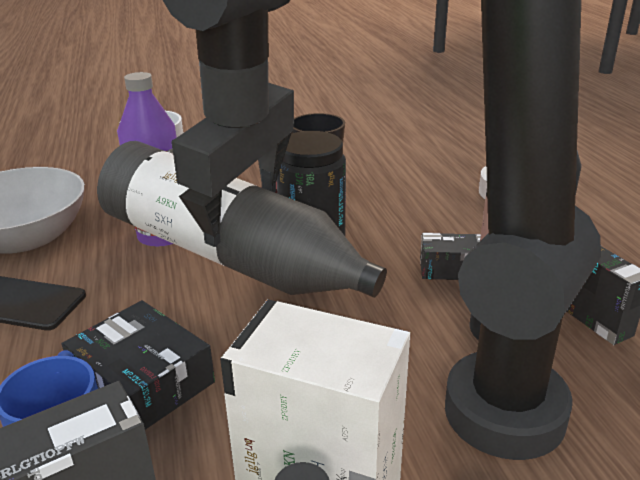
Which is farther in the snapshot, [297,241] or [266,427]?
[297,241]

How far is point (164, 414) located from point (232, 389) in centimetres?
20.4

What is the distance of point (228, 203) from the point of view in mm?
628

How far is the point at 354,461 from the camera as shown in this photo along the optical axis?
38.0 centimetres

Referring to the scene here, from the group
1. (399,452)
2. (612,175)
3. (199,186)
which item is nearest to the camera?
(399,452)

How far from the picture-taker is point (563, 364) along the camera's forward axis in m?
0.617

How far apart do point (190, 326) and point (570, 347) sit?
38.2cm

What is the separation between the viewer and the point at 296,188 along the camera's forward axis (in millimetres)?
695

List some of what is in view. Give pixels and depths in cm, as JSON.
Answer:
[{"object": "box", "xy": [146, 359], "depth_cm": 56.5}]

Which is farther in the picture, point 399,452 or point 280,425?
point 399,452

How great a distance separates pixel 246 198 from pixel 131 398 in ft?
0.697

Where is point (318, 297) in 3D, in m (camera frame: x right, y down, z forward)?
(-0.002, 0.063, 0.716)

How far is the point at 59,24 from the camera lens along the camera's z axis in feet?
6.201

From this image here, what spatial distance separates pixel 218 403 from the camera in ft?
1.907

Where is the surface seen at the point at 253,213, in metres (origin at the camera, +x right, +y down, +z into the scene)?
(-0.063, -0.025, 0.617)

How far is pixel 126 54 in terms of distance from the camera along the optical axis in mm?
1595

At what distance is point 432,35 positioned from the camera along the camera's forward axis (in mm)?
1704

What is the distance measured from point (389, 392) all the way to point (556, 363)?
0.310 meters
